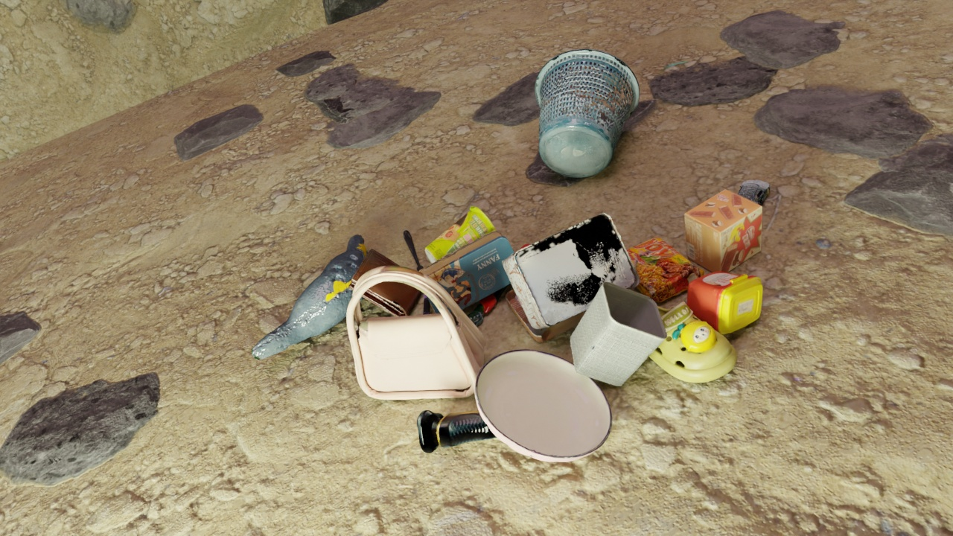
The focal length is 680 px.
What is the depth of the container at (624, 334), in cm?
97.2
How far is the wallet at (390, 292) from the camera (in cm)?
123.8
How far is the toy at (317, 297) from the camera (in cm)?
126.4
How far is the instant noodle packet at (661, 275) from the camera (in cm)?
113.1
